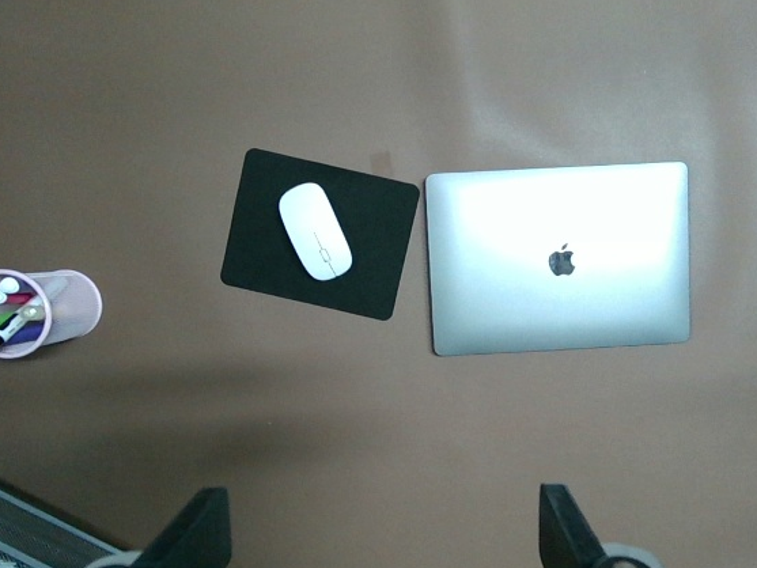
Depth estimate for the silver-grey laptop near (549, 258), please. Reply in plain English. Estimated at 61.1 cm.
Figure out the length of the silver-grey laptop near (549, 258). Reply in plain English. Looks like 30.2 cm.
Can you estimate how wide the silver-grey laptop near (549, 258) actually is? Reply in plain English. Maybe 20.8 cm.
